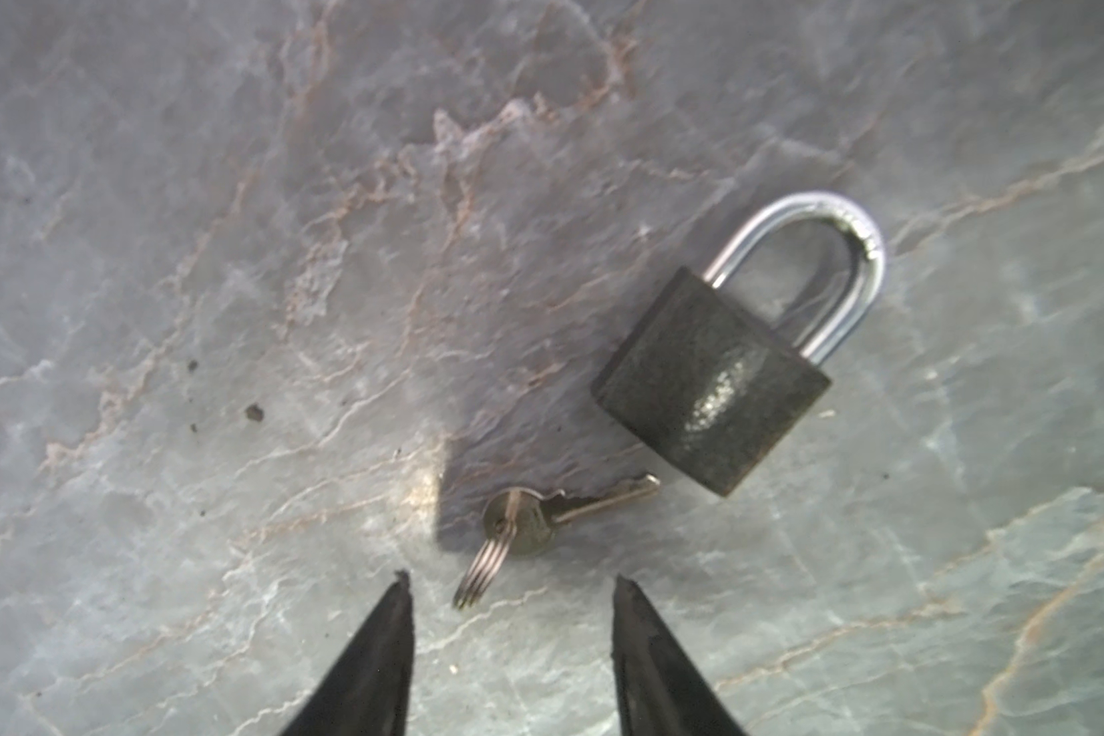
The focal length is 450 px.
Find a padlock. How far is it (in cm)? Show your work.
Location: (704, 383)
Endpoints: (679, 269), (829, 384)
Size in pixels = √((829 − 679)² + (384 − 269)²) = 189 px
Real size ≈ 3.2 cm
Distance = focal length × real size ÷ size in pixels = 450 × 3.2 ÷ 189 = 7.6 cm
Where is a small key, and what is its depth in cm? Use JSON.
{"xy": [522, 519], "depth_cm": 10.3}
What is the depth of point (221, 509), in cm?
11.3
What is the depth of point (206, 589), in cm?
12.0
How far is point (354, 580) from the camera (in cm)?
11.3
